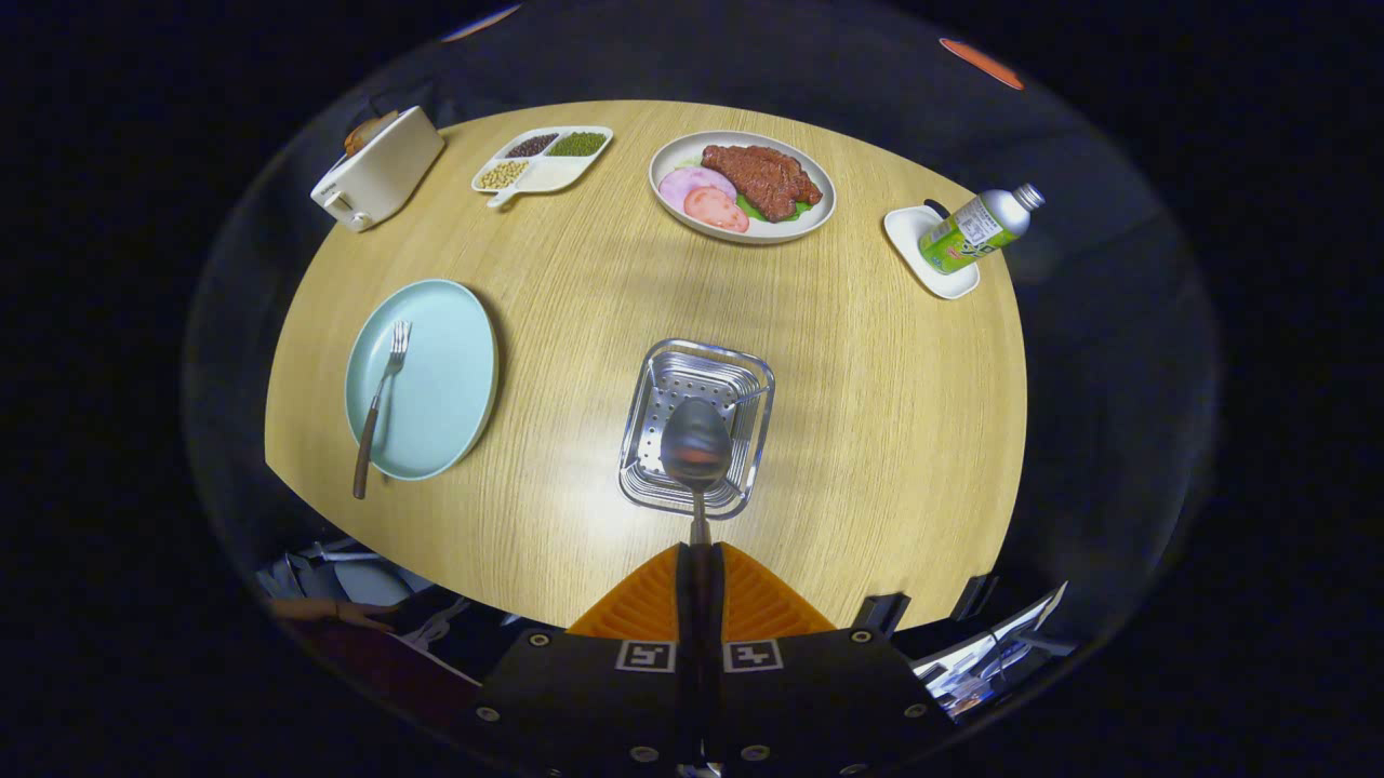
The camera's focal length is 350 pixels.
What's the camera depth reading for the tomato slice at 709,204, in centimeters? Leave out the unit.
29.0

